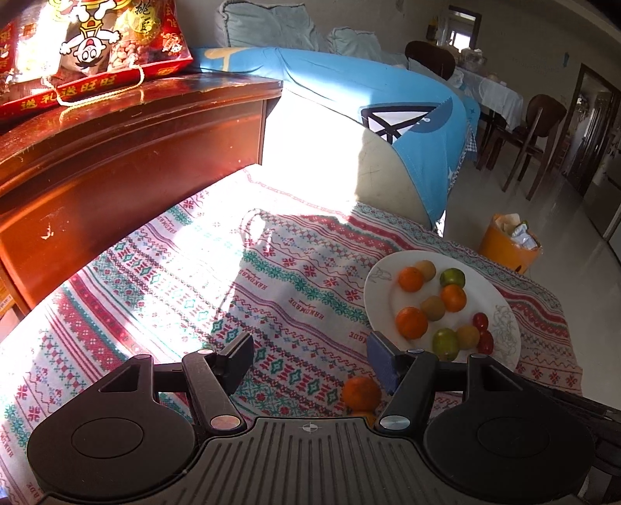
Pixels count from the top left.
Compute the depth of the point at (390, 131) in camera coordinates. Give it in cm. Somewhere near 37.3 cm.
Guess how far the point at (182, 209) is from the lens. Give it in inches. The camera is 14.1 in from the point at (182, 209).
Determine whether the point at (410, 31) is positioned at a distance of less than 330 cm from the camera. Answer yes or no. Yes
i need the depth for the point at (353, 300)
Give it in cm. I'd estimate 31.1 cm.
